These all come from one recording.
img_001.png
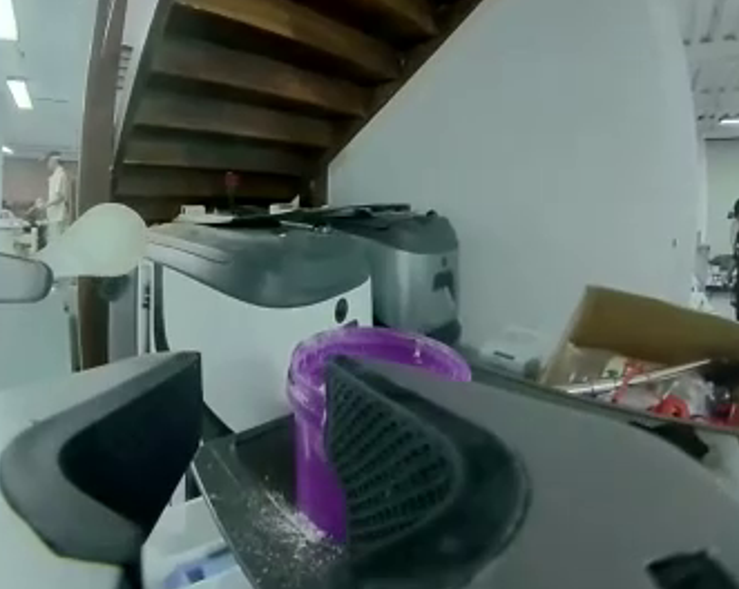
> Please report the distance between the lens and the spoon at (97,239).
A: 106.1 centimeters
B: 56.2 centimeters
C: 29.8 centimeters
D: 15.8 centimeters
D
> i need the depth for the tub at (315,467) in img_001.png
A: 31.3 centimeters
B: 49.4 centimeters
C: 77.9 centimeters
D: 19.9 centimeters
A
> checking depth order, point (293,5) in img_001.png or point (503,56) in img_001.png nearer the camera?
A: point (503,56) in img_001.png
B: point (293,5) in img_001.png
B
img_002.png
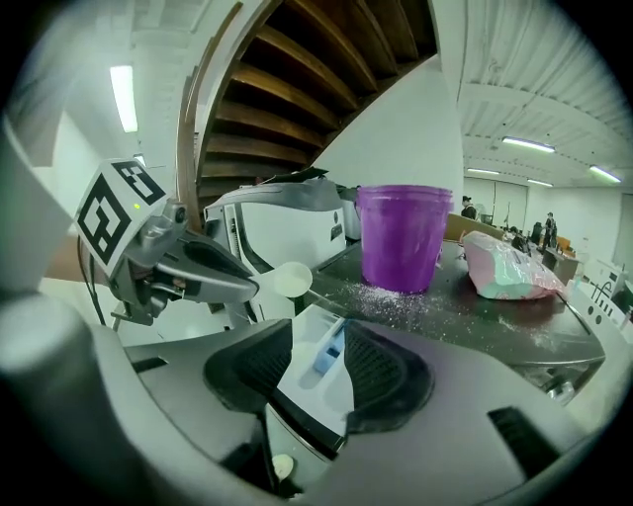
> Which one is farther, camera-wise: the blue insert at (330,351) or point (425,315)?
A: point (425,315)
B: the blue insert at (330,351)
B
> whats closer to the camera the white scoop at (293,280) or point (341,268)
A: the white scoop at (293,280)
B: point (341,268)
A
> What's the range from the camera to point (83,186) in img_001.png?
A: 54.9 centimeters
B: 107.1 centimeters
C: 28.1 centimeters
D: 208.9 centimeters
B
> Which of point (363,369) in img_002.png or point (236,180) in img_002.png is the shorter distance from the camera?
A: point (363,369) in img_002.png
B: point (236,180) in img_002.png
A
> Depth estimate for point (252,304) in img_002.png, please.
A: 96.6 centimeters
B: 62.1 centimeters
B
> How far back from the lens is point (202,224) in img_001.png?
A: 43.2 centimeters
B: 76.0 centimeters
B
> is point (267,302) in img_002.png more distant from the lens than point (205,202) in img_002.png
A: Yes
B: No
B
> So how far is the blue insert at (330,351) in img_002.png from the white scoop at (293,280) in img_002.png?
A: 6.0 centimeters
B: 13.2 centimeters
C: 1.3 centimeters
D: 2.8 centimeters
B
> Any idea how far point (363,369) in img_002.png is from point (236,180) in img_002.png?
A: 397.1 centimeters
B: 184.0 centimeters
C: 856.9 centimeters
B
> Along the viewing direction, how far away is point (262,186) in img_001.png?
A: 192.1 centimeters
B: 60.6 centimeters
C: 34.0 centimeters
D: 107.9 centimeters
A
